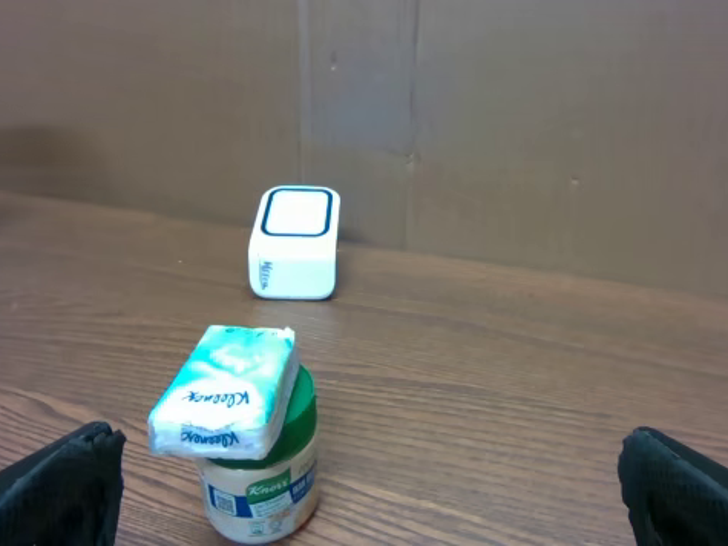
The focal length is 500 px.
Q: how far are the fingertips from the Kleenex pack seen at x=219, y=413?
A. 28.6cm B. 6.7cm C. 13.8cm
C
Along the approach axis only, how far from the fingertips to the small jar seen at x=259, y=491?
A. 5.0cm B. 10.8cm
B
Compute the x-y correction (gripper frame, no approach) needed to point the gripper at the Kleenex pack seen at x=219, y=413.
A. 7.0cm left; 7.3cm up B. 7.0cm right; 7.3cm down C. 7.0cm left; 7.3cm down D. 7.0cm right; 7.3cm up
C
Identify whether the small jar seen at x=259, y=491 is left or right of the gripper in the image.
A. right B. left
B
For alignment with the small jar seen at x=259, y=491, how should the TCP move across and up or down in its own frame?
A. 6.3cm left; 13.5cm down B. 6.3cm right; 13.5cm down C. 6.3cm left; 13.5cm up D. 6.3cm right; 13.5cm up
A
